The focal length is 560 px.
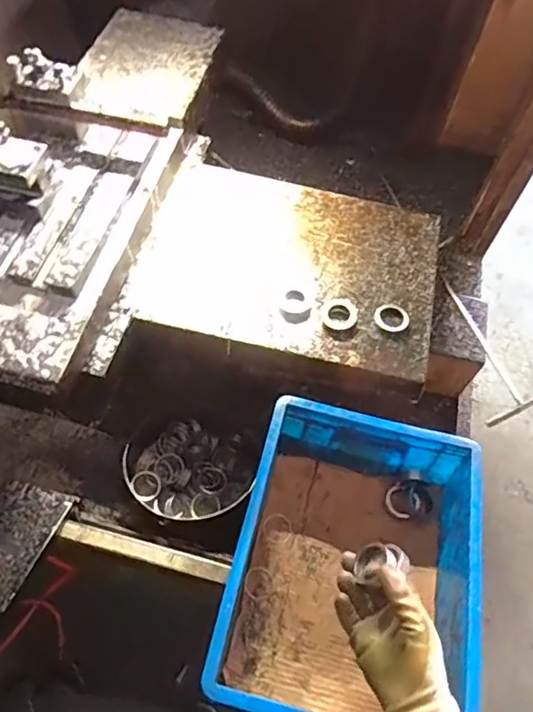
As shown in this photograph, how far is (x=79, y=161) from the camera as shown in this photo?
769mm

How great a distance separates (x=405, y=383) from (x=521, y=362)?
120.4 centimetres

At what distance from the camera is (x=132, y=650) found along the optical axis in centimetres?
146.4

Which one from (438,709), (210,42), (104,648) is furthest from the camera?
(104,648)

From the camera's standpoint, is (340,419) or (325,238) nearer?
(340,419)

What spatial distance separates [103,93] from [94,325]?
0.391 m

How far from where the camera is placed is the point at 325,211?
877mm

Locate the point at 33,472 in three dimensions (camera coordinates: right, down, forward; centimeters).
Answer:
(-36.3, 18.1, 86.7)

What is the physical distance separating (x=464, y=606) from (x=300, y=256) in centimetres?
50.2

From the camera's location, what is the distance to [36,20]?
3.478 ft

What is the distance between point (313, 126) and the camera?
1182 millimetres

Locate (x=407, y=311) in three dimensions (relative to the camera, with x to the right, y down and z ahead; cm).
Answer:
(19.7, -6.2, 78.0)

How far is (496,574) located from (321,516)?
3.069 feet

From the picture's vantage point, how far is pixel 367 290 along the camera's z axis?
2.622ft

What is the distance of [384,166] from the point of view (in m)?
1.190

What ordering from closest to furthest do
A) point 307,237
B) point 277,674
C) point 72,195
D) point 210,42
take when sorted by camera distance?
point 277,674
point 72,195
point 307,237
point 210,42

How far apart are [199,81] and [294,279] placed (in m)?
0.375

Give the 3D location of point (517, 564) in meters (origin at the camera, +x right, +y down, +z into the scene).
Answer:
(0.649, 0.536, 1.444)

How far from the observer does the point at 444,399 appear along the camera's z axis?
0.914 metres

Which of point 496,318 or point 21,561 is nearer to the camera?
point 21,561

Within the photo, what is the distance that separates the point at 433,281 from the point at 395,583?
44.7 cm

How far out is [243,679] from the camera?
0.630 m
